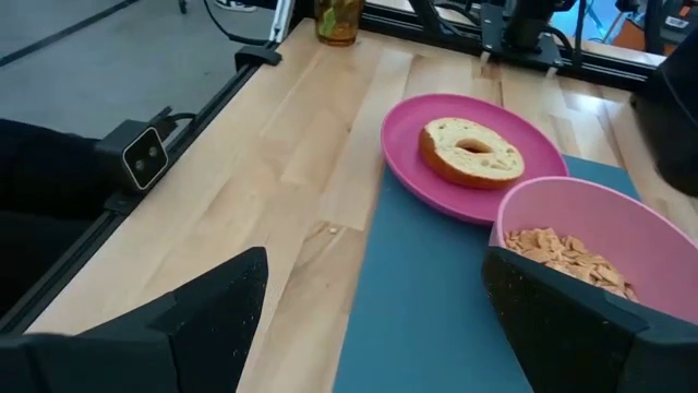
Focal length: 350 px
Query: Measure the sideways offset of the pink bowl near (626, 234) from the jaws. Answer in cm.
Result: From here, 21.9 cm to the right.
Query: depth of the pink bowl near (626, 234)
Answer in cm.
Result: Close to 28.5 cm.
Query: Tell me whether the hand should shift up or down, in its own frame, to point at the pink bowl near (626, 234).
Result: You'd move down.
